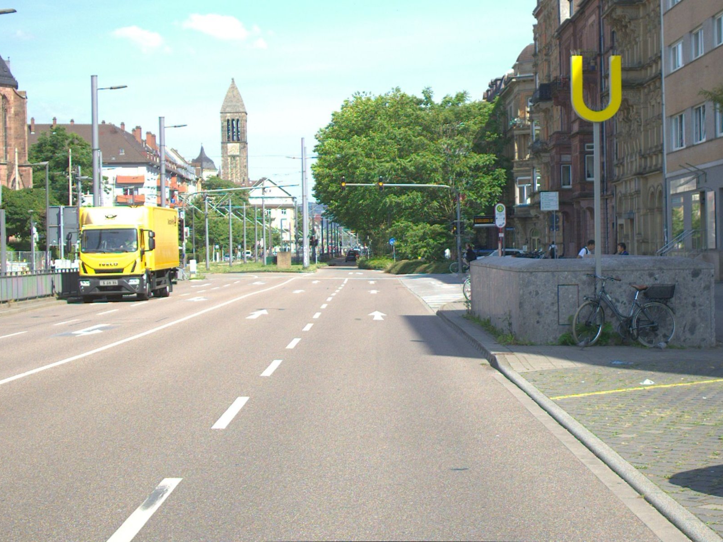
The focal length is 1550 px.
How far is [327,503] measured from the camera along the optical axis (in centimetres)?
928

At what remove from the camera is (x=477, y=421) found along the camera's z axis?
1389 centimetres

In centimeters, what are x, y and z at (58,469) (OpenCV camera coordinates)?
(-208, 136, 1066)

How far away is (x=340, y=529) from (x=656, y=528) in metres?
1.74

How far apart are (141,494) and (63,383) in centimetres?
829

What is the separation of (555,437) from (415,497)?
328cm

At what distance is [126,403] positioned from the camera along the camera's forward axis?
15.4 meters

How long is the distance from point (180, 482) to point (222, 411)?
4.52 meters

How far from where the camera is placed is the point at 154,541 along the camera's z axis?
316 inches

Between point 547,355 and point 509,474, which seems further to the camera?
point 547,355

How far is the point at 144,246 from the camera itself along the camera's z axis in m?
52.9

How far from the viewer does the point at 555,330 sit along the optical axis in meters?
23.9

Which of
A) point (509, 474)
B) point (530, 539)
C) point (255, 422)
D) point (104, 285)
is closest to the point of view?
point (530, 539)

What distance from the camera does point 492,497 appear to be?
952cm

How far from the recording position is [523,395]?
16387 mm

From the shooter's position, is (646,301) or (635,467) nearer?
(635,467)

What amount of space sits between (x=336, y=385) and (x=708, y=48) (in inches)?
1950

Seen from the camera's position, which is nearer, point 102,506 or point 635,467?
point 102,506

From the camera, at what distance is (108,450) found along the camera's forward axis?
1179 cm

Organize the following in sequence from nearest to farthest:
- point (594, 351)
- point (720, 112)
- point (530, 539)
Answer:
point (530, 539)
point (594, 351)
point (720, 112)

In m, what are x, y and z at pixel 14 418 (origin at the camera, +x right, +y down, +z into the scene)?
(-3.14, 1.32, 14.05)

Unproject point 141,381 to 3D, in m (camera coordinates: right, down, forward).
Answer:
(-2.54, 1.27, 17.89)

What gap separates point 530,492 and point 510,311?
60.7 ft
